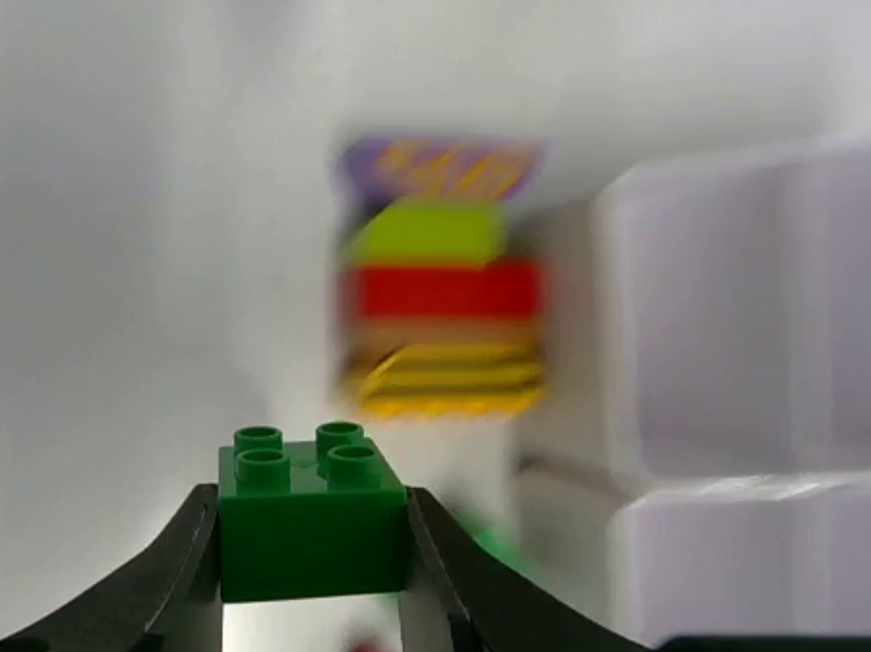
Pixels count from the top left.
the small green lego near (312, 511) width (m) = 0.030
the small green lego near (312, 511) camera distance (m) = 0.123
